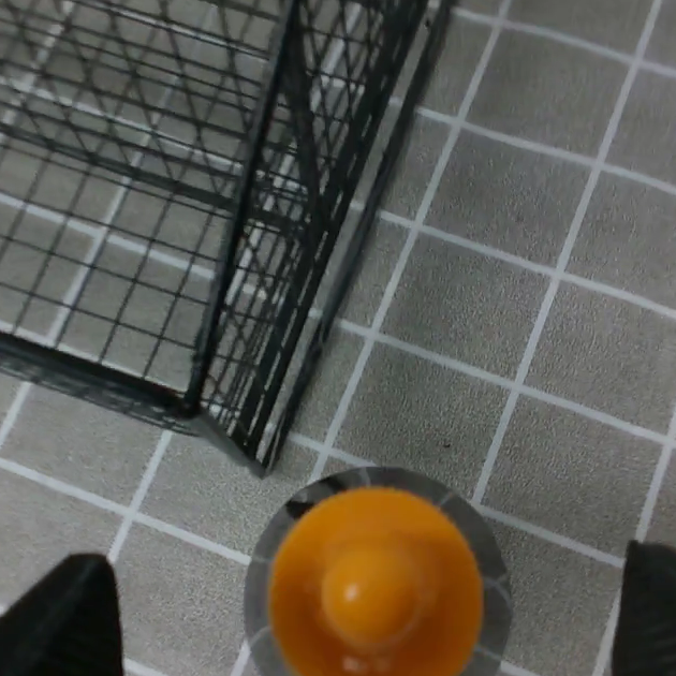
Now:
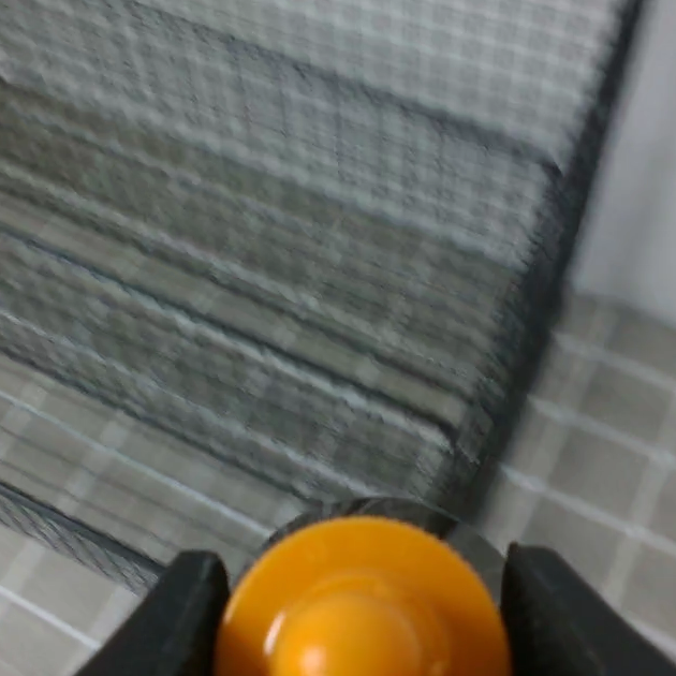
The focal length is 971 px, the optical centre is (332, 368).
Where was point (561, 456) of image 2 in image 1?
[495, 74]
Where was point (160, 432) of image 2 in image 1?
out of view
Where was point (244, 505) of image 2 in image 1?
[55, 193]
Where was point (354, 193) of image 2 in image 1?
out of view
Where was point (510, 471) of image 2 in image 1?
[425, 104]
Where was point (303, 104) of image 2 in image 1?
out of view
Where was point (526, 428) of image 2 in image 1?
[444, 41]
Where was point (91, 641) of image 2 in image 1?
out of view
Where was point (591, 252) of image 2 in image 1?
out of view
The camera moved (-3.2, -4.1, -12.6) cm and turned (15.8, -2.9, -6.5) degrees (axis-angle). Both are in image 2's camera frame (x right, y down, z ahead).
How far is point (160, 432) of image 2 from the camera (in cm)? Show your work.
In image 1: out of view, so can't triangulate
Depth by eye: about 48.4 cm
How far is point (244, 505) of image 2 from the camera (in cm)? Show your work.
In image 1: (55, 193)
Lens distortion: small
Corrected for the turn = (55, 193) rotated by (-15.8, 2.9, 6.5) degrees = (117, 436)
Disparity in x = 117 - 244 = -127 px
Pixels from centre = 117 - 332 = -215 px
Depth = (focal length * move right - pixels from centre * move ahead) / disparity = (971 * (-3.2) - (-215) * (-12.6)) / (-127) = (-3107.2 - 2709) / (-127) = -5816.2 / (-127) = 45.8 cm
